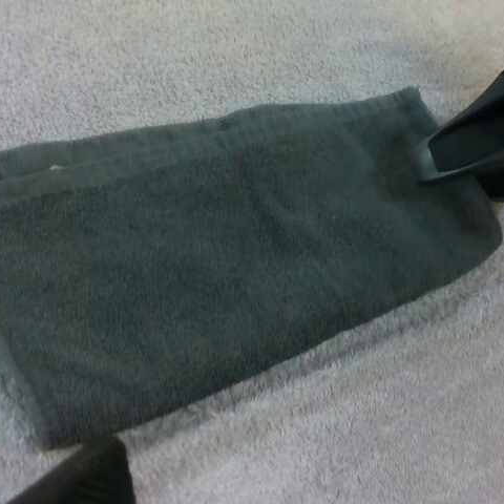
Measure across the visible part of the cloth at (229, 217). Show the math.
Real size ≈ 13.6 cm
Edges: (202, 122), (273, 365)
Size in the image = sqrt((273 - 202)^2 + (365 - 122)^2) = 253 px
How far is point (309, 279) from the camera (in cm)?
33.5
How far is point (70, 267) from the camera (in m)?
0.282
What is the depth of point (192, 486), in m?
0.274
